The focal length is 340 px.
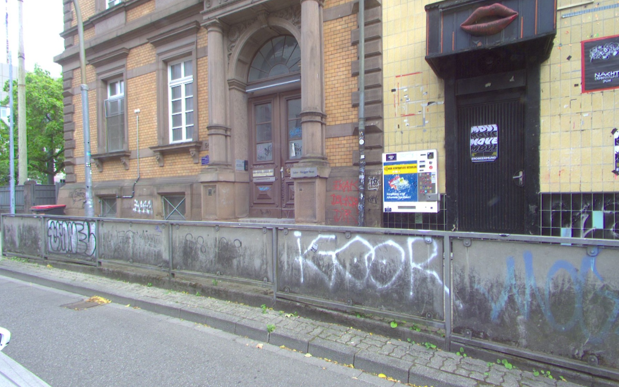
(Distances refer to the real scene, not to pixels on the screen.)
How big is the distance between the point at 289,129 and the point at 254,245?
4372mm

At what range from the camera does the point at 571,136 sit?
517 centimetres

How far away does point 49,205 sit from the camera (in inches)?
434

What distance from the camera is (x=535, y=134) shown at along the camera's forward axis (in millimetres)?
5341

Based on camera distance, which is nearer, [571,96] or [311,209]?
[571,96]

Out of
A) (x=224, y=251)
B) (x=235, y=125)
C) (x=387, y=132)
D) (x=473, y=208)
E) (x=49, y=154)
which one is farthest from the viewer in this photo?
(x=49, y=154)

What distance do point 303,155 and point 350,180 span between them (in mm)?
1735

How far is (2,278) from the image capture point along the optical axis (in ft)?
21.9

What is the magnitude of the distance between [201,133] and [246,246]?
5313 mm

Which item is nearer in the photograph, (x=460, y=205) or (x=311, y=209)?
(x=460, y=205)

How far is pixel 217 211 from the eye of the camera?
799 centimetres

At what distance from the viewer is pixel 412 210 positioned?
19.0 ft

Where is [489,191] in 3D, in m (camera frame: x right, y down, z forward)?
(3.11, -0.03, 5.83)

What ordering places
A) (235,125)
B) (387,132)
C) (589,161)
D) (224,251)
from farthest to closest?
(235,125) → (387,132) → (589,161) → (224,251)

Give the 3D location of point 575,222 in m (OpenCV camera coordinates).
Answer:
(3.97, 0.42, 5.05)

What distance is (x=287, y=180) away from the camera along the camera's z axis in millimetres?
8243

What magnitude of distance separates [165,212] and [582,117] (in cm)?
939

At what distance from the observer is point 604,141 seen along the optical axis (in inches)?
196

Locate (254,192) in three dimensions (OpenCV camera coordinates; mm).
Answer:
(-1412, -7, 8691)

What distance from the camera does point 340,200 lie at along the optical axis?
266 inches

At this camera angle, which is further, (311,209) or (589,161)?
(311,209)

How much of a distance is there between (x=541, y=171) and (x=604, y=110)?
1.13 metres

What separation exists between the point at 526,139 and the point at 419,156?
1718 mm
